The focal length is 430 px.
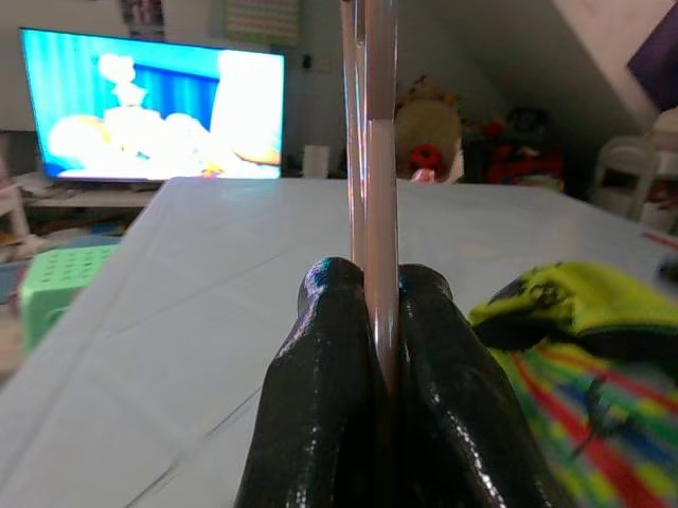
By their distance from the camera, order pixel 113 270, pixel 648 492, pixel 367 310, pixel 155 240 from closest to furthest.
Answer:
1. pixel 367 310
2. pixel 648 492
3. pixel 113 270
4. pixel 155 240

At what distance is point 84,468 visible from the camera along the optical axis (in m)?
0.185

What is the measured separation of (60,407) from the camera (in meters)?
0.218

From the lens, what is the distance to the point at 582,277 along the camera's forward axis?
10.04 inches

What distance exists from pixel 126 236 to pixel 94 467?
0.326 meters

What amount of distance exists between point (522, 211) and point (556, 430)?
1.959ft

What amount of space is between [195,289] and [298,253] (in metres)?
0.123

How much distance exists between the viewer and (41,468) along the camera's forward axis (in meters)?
0.184

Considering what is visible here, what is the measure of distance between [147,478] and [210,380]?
0.069m

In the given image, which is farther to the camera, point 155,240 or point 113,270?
point 155,240

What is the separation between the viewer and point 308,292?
0.082 meters

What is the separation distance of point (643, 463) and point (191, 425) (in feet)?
0.666

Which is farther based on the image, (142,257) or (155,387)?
(142,257)

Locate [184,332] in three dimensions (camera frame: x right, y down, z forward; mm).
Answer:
(-108, 54, 291)

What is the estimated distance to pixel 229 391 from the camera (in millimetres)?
241

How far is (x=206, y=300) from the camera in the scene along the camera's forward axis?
33.7 cm

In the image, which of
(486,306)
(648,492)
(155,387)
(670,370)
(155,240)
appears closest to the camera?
(648,492)

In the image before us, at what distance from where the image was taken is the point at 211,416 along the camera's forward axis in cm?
22.2

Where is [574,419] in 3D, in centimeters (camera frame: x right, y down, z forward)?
(11.0, 7.8, 20.0)

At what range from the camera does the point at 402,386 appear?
0.067m

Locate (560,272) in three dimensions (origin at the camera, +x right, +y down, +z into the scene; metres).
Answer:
(0.136, 0.011, 0.263)

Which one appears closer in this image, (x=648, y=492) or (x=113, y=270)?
(x=648, y=492)

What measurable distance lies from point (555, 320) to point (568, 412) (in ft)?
0.202
